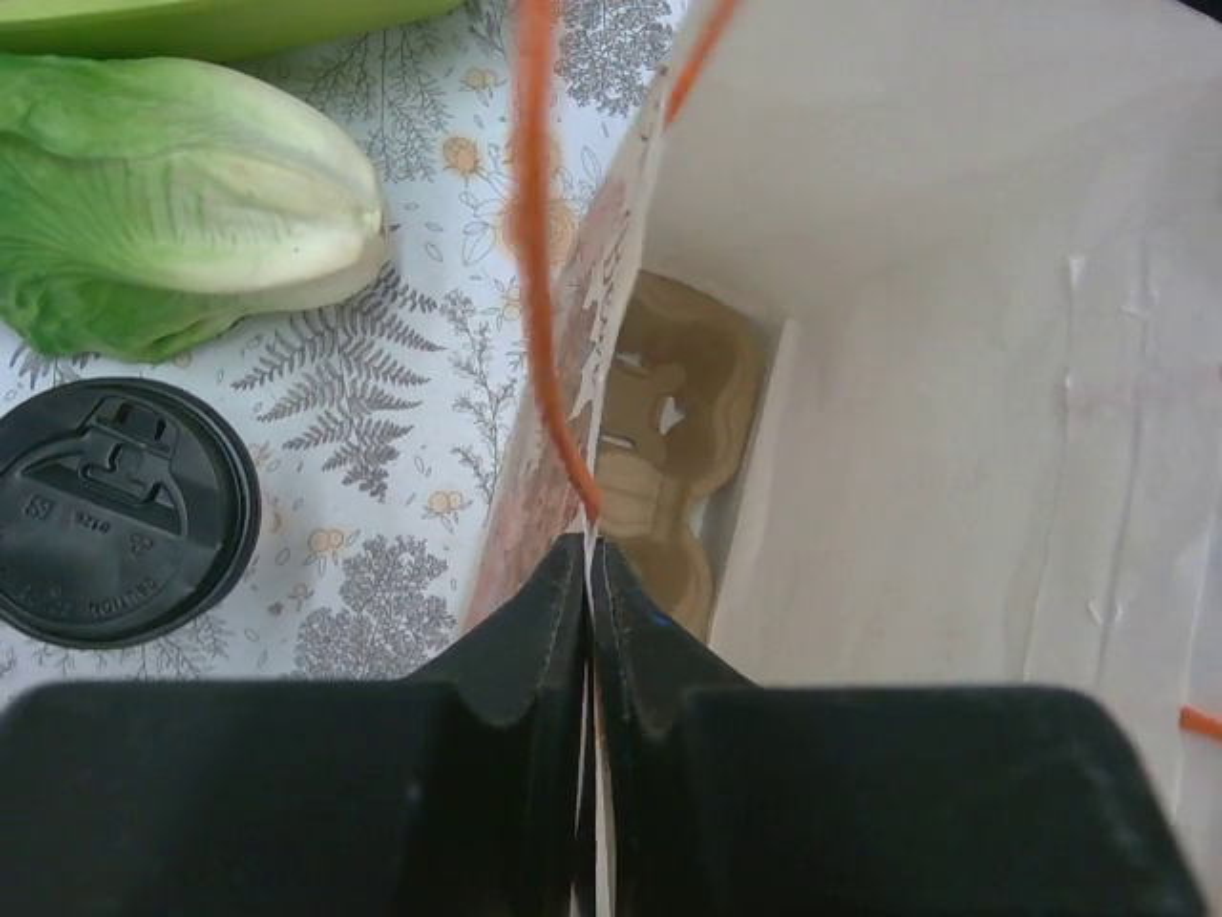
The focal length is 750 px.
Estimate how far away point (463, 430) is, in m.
0.380
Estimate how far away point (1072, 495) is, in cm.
19.9
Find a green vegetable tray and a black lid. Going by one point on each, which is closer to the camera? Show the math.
Green vegetable tray: pixel (205, 29), depth ~ 31.9 cm
Black lid: pixel (128, 486), depth ~ 24.1 cm
Comparison: 24.1 < 31.9
Closer: black lid
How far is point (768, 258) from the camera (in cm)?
33.0
